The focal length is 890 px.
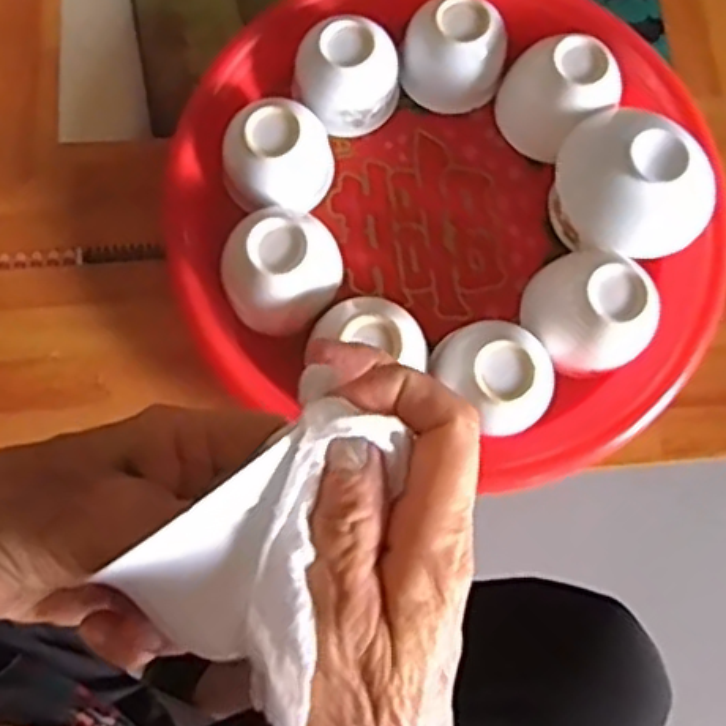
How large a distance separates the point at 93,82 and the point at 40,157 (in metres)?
0.05

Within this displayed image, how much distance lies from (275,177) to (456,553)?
21.0cm

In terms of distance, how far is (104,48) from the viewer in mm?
440

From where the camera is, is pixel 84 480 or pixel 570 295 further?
pixel 570 295

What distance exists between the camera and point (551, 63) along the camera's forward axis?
0.40 m

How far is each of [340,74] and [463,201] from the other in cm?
8.7

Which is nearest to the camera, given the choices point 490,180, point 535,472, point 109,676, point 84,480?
point 84,480

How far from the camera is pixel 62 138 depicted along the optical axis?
43.2 centimetres

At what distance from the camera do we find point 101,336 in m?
0.41

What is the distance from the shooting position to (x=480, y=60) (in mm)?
413

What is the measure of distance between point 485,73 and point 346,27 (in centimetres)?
7.1

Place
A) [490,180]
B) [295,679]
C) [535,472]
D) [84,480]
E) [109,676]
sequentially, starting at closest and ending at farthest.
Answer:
[295,679] < [84,480] < [535,472] < [490,180] < [109,676]

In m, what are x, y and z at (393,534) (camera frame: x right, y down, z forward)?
(0.008, 0.046, 0.253)

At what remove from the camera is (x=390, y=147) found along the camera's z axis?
1.439ft

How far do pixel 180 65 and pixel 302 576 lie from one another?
0.30 m

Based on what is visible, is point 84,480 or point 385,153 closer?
point 84,480

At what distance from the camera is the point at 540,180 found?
1.432 feet

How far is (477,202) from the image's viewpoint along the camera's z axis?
1.425 feet

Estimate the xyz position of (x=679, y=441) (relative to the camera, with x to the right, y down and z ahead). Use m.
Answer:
(0.143, 0.034, 0.420)

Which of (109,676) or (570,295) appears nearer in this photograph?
(570,295)

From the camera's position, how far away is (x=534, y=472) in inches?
15.43

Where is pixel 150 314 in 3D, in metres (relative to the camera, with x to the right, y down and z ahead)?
(-0.100, -0.023, 0.414)

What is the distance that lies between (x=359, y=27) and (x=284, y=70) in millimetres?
45
